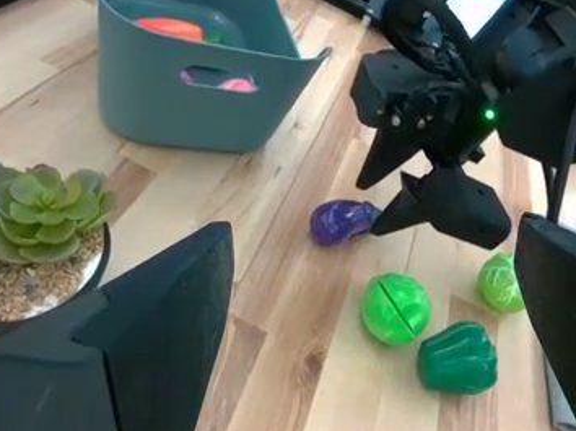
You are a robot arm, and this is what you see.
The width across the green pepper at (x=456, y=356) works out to 5.4 centimetres.
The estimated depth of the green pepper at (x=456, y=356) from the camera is 36.5 centimetres.
